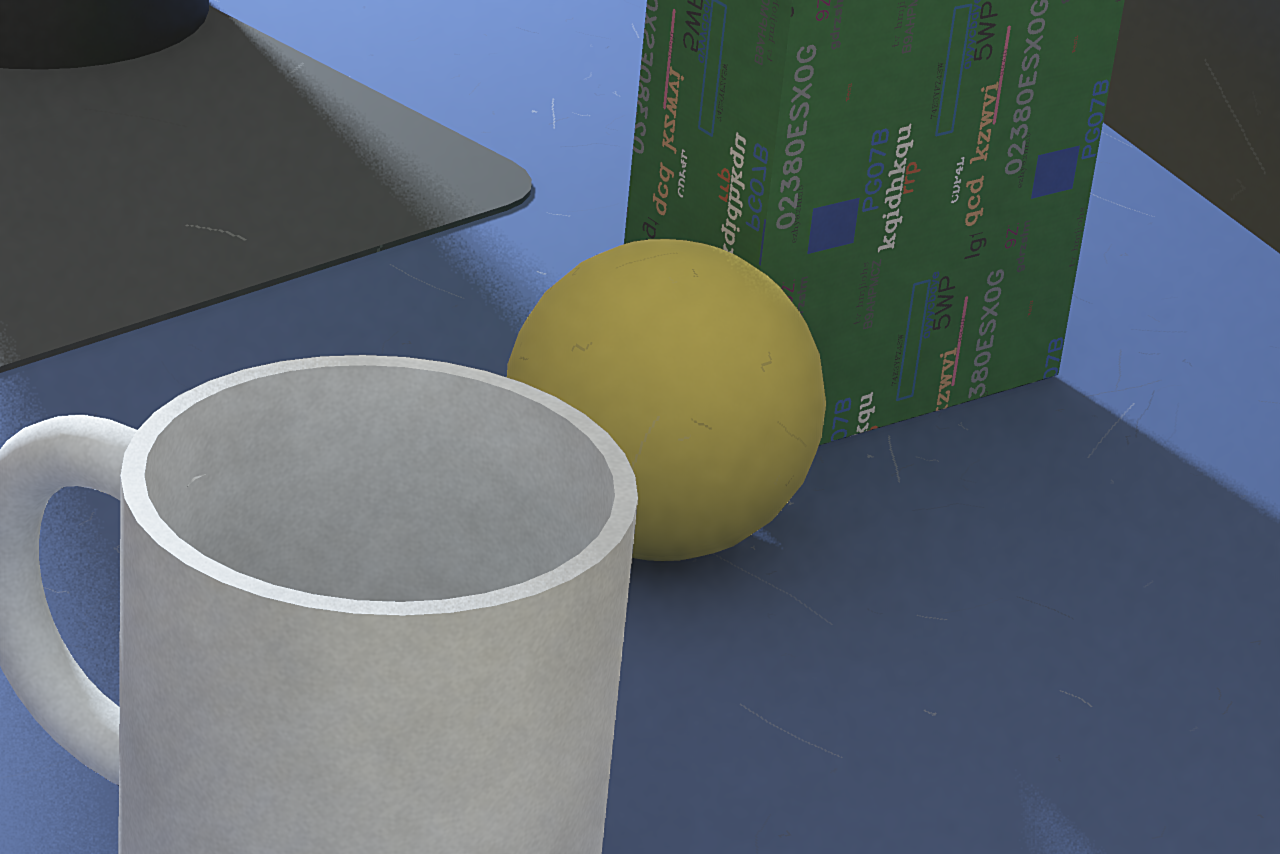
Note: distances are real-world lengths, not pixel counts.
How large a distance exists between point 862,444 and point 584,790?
19.7 centimetres

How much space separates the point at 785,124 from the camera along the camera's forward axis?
53.3 centimetres

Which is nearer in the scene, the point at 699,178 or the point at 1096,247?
the point at 699,178

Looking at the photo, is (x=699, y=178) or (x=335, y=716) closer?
(x=335, y=716)

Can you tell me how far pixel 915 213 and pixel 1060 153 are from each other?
0.037 metres

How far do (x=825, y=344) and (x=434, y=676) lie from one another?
8.37 inches

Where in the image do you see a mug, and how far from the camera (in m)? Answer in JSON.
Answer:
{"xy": [335, 680], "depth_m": 0.365}

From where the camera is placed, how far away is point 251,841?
38.0 centimetres

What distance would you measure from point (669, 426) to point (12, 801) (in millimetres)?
124

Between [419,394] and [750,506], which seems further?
[750,506]

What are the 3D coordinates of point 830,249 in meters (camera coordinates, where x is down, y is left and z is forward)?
(-0.033, -0.035, 0.554)

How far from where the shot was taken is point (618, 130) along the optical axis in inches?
27.72

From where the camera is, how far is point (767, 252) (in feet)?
1.786

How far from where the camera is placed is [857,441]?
58.1 centimetres

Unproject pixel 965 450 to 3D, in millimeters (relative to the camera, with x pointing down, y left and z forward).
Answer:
(5, -63, 582)

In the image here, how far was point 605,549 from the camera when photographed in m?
0.379

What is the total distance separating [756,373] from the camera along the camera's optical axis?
0.505 m

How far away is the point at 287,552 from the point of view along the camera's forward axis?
42.7cm
